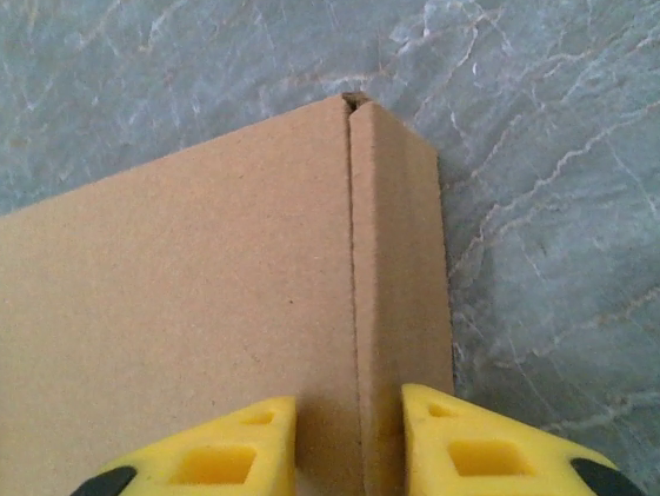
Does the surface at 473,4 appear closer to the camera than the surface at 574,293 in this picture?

nope

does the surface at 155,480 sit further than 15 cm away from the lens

nope

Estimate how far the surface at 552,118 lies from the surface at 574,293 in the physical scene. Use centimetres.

4.3 cm

